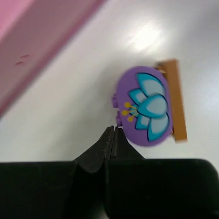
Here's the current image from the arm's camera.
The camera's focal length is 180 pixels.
Looking at this photo, what's the depth of the spot at pixel (158, 131)? Give it in centimetres. Answer in JSON.
Answer: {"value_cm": 13.0}
Need to know the nearer one: the spot at pixel (29, 28) or the orange plate @ (175, 98). Answer in JSON.
Answer: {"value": "spot at pixel (29, 28)"}
What distance is the purple flower lego @ (144, 107) from the camera at? Give it in centimetres. Answer in JSON.
Answer: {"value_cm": 12.9}
what is distance of the spot at pixel (82, 20) to the camera
Give it in centimetres. Answer in JSON.
Answer: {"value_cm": 15.0}
Measure the purple flower lego @ (144, 107) to the orange plate @ (175, 98), straight line. Give it in centimetres. Answer in JSON.
Answer: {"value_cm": 2.4}
Figure out whether the spot at pixel (52, 145) or the spot at pixel (160, 75) is nearer the camera. Answer in JSON.
Answer: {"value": "spot at pixel (160, 75)"}
